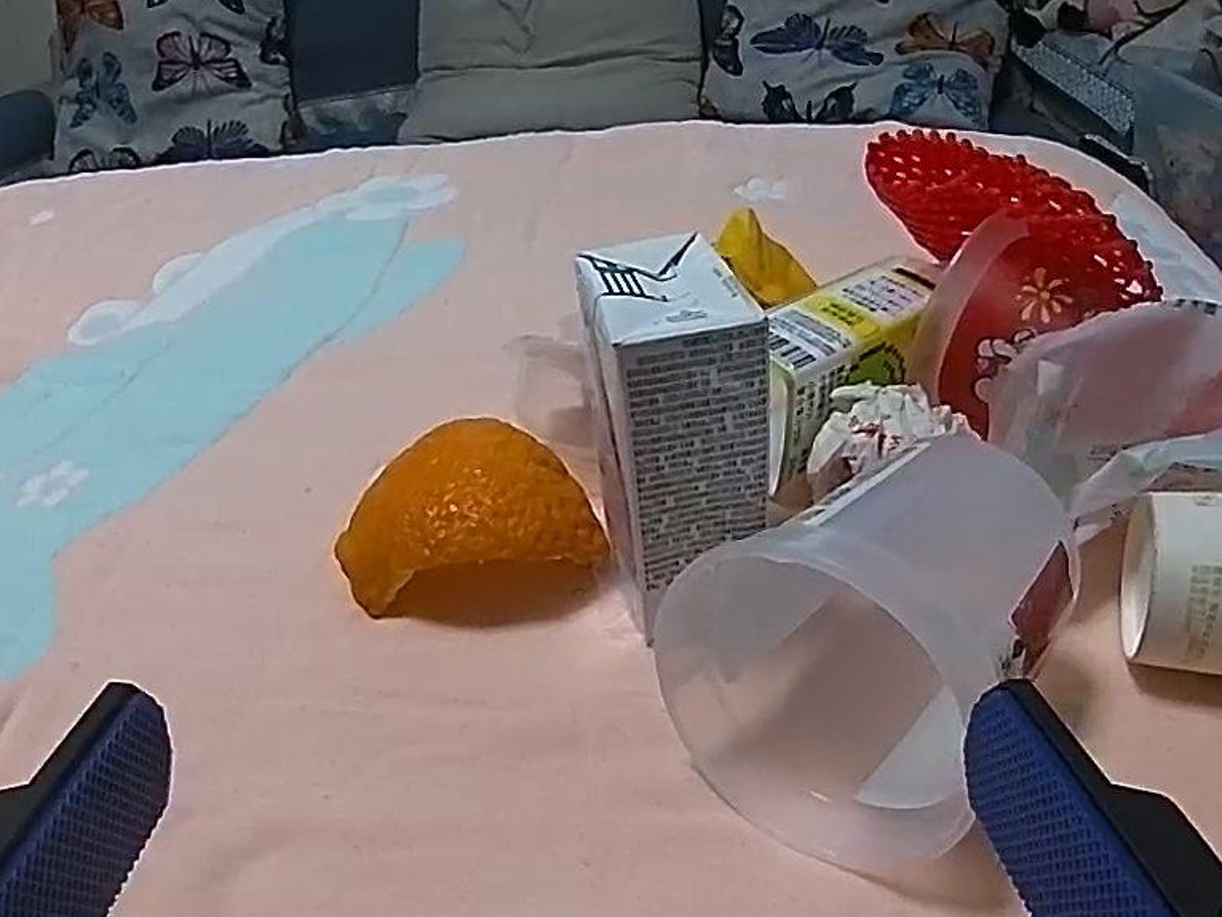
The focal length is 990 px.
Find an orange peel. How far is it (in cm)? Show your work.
Position in the image: (473, 520)
Edge pixels: (338, 538), (575, 480)
Apparent span = sqrt((575 - 338)**2 + (538 - 480)**2) = 244 px
Real span ~ 8.3 cm
Distance = focal length * real span / apparent span = 990 * 8.3 / 244 = 33.7 cm
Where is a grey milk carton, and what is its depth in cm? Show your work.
Position in the image: (671, 396)
Edge pixels: (607, 439), (770, 415)
Apparent span = sqrt((770 - 607)**2 + (439 - 415)**2) = 165 px
Real span ~ 4.4 cm
Distance = focal length * real span / apparent span = 990 * 4.4 / 165 = 26.4 cm
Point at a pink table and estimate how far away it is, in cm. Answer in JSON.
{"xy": [272, 766], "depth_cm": 26.6}
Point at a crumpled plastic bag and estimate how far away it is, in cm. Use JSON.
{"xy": [1170, 392], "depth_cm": 26.0}
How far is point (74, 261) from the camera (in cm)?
64.8
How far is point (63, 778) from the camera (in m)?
0.09
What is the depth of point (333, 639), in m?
0.31
